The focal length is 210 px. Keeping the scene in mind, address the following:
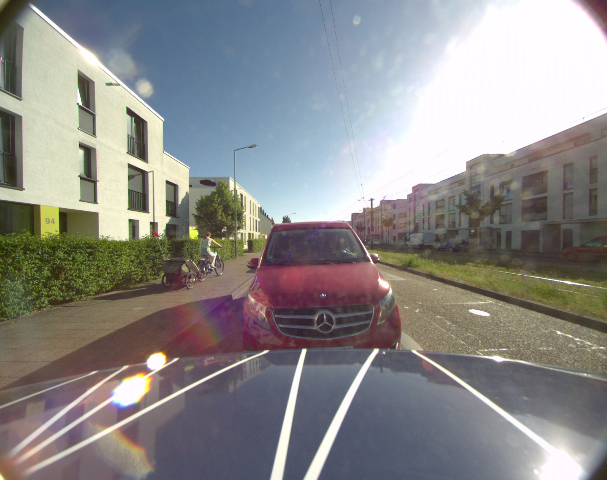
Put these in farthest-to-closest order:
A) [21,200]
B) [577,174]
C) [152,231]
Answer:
1. [577,174]
2. [152,231]
3. [21,200]

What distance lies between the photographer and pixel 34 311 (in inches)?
163

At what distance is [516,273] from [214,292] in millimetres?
12547

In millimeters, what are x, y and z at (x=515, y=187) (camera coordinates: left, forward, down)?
(-25029, 25352, -6497)

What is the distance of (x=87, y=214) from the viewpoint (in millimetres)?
8783

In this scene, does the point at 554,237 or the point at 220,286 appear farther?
the point at 554,237

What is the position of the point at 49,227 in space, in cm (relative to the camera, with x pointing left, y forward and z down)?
(894, 746, -51)

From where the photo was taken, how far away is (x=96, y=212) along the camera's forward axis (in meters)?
9.14

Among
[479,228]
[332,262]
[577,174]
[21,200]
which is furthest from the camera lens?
[479,228]

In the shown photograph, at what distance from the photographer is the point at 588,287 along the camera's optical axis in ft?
22.7

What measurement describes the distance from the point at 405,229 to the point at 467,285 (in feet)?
174

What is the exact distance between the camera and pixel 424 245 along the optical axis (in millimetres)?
30775

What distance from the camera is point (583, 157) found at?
19.2m

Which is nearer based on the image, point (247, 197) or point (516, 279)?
point (516, 279)

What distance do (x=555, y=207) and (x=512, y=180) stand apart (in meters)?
5.96

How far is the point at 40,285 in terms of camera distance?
4.24 metres

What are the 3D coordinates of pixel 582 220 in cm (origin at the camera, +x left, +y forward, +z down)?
(-2192, 1680, -169)

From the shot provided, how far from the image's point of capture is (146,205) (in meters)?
12.2

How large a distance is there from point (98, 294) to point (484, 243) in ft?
114

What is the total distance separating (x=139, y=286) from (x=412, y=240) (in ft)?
115

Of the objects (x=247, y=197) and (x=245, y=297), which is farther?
(x=247, y=197)

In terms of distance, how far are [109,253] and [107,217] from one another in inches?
223

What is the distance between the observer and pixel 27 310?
409 centimetres
